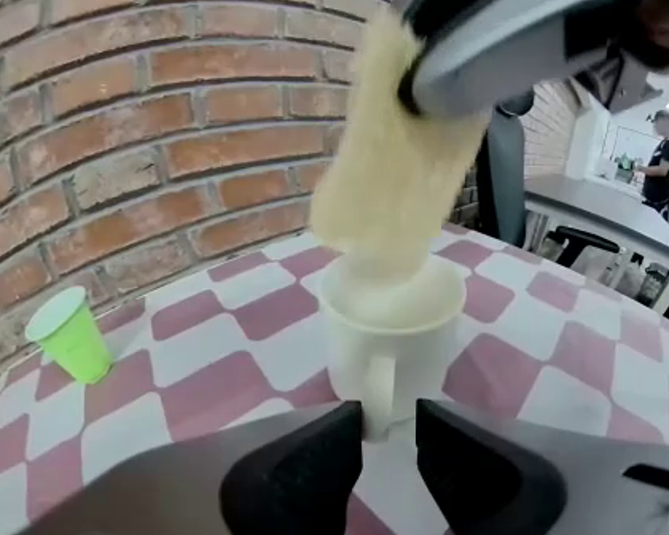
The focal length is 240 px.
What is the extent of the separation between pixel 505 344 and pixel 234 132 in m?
0.429

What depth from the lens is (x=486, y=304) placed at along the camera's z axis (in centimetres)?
23.5

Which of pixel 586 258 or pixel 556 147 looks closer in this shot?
pixel 556 147

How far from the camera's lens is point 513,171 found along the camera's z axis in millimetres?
523

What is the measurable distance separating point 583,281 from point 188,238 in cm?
60.0

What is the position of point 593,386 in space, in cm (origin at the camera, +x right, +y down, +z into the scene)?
(22.3, 10.5, 12.0)

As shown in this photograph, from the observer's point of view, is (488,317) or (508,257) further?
(508,257)

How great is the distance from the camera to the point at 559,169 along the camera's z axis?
1.547m

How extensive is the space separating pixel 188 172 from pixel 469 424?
0.395 meters

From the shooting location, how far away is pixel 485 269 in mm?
298

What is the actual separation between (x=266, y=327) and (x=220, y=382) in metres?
0.071

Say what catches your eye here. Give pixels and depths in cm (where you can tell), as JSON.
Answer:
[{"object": "brick wall", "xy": [121, 89]}, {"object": "green cup", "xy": [74, 335]}, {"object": "yellow sponge", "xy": [383, 175], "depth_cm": 9.5}]

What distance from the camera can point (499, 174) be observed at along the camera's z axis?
1.382 feet

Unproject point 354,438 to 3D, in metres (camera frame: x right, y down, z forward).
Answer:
(0.006, 0.075, 0.092)

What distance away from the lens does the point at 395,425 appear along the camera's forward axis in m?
0.143

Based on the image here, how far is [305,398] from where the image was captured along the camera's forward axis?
0.172 m

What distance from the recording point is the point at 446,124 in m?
0.088

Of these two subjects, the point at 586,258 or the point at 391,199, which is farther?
the point at 586,258
